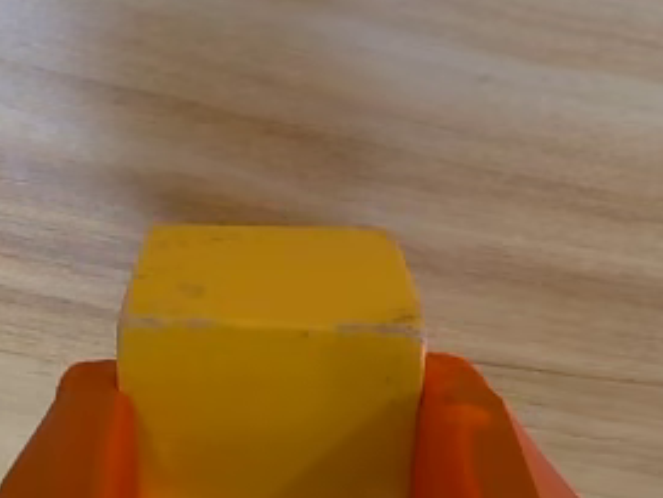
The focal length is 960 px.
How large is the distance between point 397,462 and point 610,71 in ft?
0.31

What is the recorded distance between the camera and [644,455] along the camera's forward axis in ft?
0.76

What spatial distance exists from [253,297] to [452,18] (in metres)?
0.07

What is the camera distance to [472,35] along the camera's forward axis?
180mm

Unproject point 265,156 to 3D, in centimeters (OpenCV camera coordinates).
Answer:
(-1.3, -1.7, 18.4)

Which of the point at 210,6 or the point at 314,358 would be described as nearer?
the point at 314,358

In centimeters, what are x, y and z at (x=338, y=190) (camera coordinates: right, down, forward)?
(0.1, -1.1, 19.0)

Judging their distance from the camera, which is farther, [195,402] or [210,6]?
[210,6]

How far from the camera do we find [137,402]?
0.13 meters

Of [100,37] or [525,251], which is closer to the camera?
[100,37]

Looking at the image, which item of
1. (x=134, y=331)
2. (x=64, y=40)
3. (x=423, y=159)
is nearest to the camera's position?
(x=134, y=331)

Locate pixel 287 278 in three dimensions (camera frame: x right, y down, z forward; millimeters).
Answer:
(-6, 4, 136)

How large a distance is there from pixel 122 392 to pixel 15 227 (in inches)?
2.78

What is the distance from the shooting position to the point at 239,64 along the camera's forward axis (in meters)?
0.18

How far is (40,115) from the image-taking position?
6.84 inches

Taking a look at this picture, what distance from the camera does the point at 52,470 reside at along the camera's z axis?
108 millimetres

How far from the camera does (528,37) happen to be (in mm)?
182

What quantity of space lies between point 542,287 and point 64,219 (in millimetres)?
100

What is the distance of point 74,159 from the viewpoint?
17.8cm

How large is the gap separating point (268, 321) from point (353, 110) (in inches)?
2.76

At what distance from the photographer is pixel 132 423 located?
0.413ft

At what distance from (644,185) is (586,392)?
0.165 ft

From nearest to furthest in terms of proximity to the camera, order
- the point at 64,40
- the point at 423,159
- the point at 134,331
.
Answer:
the point at 134,331
the point at 64,40
the point at 423,159
